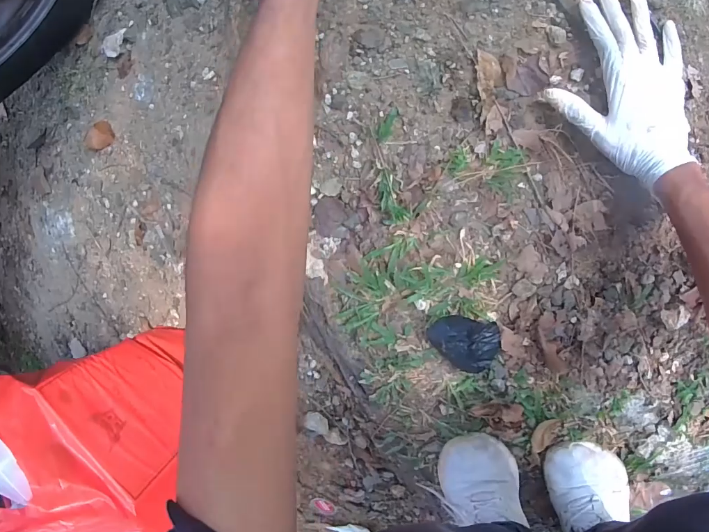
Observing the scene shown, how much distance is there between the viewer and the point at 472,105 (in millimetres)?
392

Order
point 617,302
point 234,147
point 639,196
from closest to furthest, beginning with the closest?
point 234,147, point 639,196, point 617,302

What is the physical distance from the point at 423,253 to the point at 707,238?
0.289 m

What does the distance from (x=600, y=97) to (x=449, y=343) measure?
31.1 centimetres

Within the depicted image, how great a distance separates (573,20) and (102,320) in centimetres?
86.6

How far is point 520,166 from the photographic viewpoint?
401mm

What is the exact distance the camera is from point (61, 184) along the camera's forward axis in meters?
0.611

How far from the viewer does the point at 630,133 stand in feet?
1.038

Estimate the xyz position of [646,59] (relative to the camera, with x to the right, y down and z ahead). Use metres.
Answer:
(0.272, -0.196, 0.299)

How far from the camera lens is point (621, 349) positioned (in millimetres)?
433

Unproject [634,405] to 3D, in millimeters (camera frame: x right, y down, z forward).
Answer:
(353, 185, 442)

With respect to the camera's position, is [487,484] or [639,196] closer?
[639,196]

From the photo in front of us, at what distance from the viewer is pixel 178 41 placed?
0.447m

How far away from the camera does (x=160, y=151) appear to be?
1.701 ft

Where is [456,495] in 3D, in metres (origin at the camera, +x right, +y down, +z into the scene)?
(0.137, 0.327, 0.532)

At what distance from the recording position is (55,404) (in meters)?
0.390

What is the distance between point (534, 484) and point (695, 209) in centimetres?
47.8

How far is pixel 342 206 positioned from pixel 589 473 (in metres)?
0.476

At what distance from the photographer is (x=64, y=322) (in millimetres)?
784

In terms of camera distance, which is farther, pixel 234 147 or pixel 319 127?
pixel 319 127

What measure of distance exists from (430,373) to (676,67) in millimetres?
450

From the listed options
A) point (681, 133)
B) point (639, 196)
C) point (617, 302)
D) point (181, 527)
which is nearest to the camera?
point (181, 527)

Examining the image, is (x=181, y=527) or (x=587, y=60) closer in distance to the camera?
(x=181, y=527)
